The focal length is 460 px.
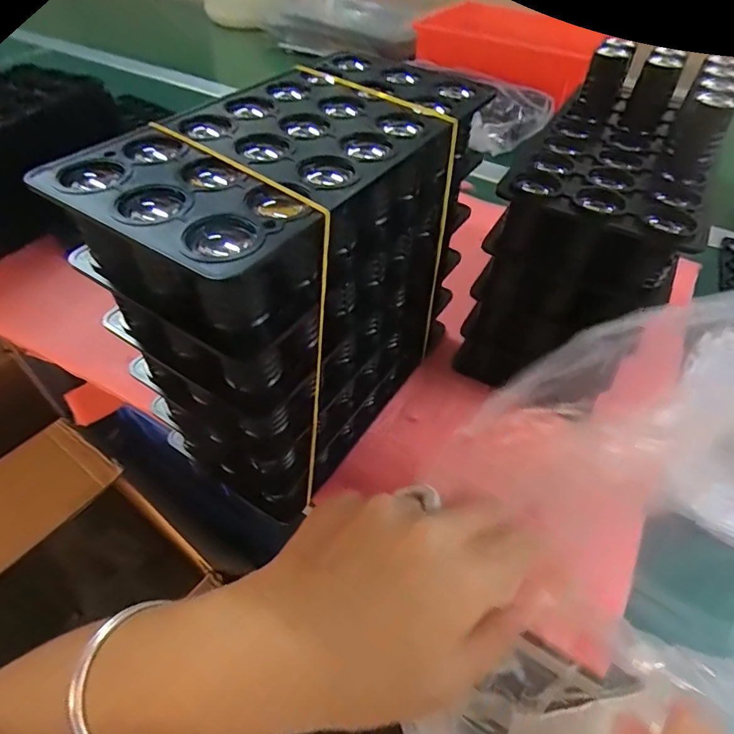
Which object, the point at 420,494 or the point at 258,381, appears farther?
the point at 420,494

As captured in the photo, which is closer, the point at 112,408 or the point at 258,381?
the point at 258,381

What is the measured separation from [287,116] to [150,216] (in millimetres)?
89

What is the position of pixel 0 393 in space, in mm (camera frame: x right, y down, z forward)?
(-656, 48, 831)

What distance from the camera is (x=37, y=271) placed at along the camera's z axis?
43.3 cm

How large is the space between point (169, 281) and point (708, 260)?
19.97 inches

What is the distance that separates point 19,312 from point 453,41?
27.43 inches

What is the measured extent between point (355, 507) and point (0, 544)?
1.035m

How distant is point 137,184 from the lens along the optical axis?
16.5 cm

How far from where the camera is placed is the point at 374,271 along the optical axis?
0.223 m

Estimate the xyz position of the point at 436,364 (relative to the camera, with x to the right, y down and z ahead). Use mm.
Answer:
(51, -2, 339)

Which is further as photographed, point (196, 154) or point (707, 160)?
point (707, 160)

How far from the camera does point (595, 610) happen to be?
8.12 inches

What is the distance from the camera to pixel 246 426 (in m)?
0.215

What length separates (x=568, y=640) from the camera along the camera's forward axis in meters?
0.205

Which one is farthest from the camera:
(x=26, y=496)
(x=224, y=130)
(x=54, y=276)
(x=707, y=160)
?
(x=26, y=496)

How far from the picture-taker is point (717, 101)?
242 millimetres

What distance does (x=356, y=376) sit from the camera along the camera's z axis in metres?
0.264

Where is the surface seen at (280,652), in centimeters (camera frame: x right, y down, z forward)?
(-3.0, 9.9, 16.2)

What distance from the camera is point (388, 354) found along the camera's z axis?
294mm

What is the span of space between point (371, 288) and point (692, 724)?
0.622 feet

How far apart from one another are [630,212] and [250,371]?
19.7 centimetres

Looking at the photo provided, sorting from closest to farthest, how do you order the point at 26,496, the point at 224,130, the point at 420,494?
the point at 224,130
the point at 420,494
the point at 26,496
